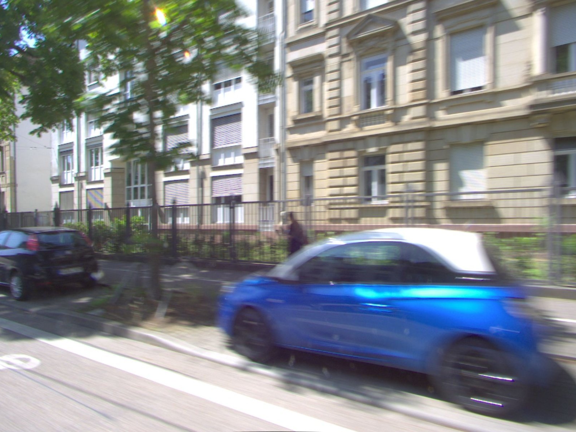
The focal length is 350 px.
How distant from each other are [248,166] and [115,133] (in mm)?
11842

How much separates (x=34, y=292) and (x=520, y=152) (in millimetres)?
14472

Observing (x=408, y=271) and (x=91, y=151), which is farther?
(x=91, y=151)

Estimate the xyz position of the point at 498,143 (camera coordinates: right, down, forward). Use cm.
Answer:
(707, -236, 1224)

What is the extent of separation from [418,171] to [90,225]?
1331 cm

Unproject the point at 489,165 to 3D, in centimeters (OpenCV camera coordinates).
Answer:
(685, -167, 1236)

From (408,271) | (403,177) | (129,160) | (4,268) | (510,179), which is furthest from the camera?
(403,177)

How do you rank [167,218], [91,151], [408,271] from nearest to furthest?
[408,271] → [167,218] → [91,151]

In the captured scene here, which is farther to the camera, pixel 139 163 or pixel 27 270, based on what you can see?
pixel 27 270

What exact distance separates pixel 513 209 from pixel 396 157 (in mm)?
4239

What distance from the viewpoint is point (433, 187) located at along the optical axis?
13.2 m

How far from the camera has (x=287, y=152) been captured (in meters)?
16.5

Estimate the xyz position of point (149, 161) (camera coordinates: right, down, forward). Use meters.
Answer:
(-2.44, -0.93, 6.13)

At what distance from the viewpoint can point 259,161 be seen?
56.5ft

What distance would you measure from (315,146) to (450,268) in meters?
13.0

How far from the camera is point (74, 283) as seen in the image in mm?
8883

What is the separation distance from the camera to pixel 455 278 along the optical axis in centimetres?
317

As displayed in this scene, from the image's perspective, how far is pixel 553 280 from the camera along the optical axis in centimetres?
691

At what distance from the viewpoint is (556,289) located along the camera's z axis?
6.51 m

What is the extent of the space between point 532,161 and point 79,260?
13.5 m

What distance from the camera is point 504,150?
1213 centimetres

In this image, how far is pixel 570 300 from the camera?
6359 millimetres

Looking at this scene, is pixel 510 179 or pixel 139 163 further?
pixel 510 179
